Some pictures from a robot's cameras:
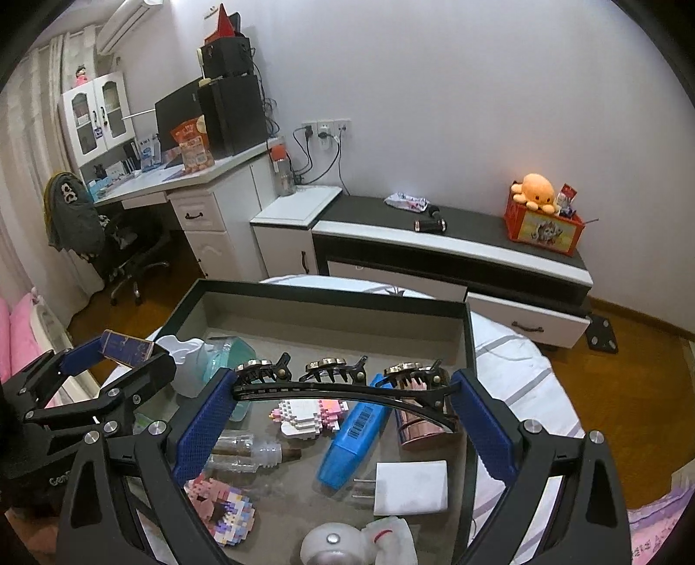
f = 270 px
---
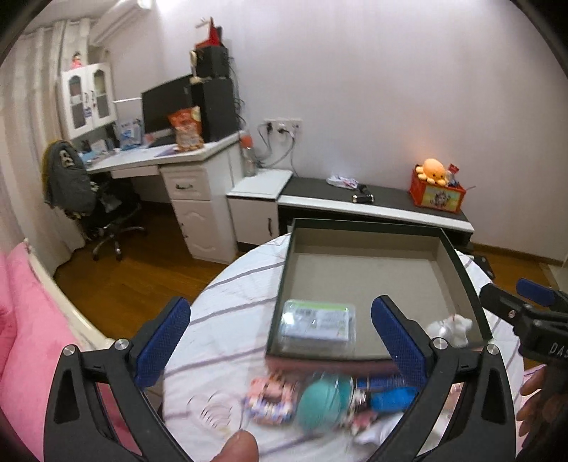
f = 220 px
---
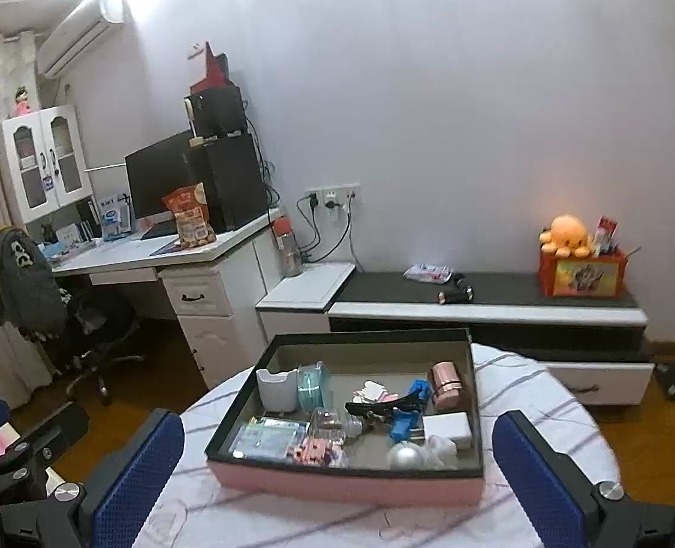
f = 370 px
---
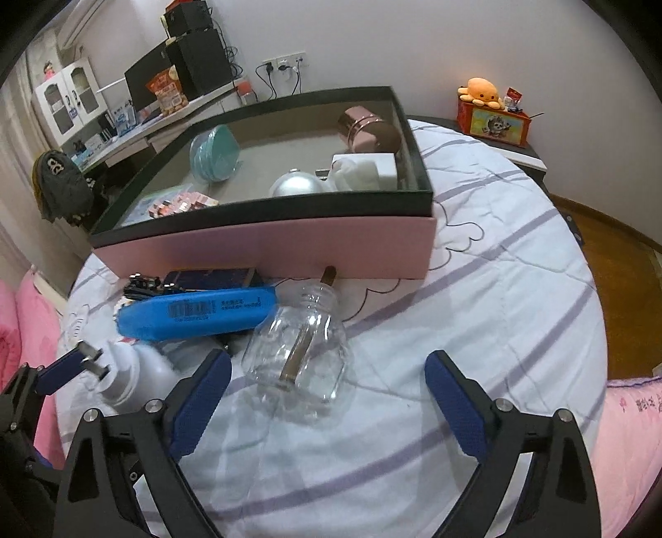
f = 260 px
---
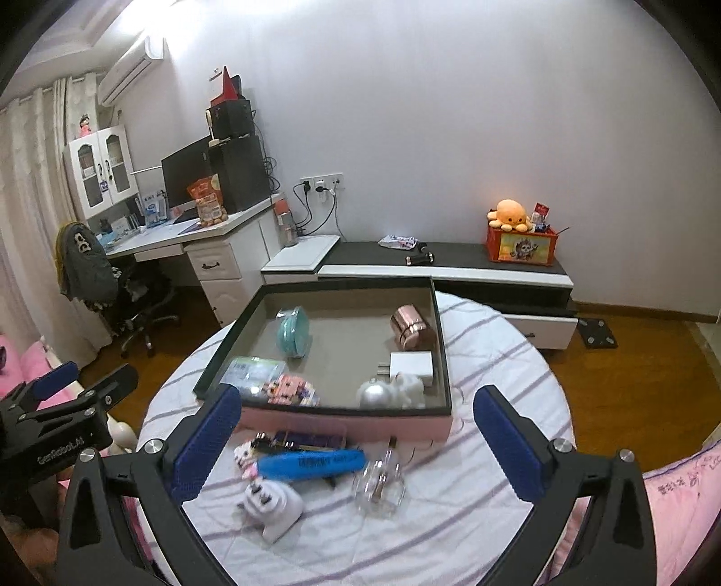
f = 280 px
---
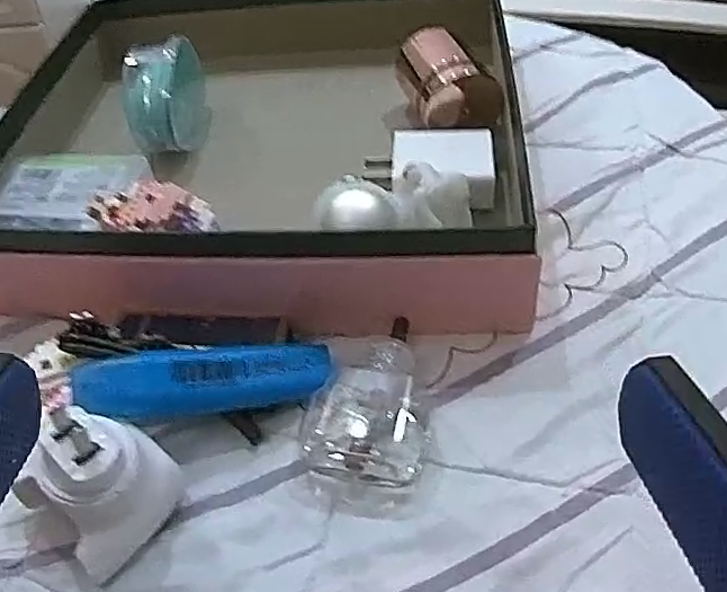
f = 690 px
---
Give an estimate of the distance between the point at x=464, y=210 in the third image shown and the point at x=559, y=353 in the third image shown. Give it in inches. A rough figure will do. 26
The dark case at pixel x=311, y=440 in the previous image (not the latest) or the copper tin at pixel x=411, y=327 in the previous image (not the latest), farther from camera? copper tin
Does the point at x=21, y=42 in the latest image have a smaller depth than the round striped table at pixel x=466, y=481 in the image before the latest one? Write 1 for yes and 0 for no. 0
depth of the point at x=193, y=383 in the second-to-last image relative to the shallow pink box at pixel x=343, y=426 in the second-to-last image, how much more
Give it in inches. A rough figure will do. 4
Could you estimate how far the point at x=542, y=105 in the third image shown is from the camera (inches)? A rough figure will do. 44
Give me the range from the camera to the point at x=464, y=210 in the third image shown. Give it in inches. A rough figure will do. 55
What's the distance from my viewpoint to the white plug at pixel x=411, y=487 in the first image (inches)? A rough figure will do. 5
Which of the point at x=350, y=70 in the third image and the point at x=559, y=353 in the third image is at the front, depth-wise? point at x=559, y=353 in the third image
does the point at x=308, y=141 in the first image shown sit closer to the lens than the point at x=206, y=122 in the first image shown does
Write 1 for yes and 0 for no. 0
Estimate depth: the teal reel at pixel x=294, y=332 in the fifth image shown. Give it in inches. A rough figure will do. 14
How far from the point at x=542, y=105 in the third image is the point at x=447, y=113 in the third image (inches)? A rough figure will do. 15
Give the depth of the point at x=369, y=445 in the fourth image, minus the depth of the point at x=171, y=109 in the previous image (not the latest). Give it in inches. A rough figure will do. -44
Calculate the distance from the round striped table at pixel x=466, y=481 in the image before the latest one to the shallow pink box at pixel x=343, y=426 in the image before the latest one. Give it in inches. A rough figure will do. 5
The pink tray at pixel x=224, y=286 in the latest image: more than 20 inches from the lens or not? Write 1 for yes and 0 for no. 0
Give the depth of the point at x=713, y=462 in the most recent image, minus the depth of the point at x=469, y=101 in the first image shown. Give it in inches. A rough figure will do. -27
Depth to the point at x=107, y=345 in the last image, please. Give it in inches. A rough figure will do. 11
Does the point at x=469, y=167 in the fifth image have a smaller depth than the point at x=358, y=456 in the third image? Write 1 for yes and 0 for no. 0
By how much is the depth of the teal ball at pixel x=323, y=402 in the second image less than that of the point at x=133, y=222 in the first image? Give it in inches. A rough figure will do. 46
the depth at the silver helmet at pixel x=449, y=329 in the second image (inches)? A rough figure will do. 7
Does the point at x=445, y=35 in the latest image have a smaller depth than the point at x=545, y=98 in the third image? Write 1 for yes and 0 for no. 1
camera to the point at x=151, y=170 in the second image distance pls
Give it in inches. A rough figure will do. 41
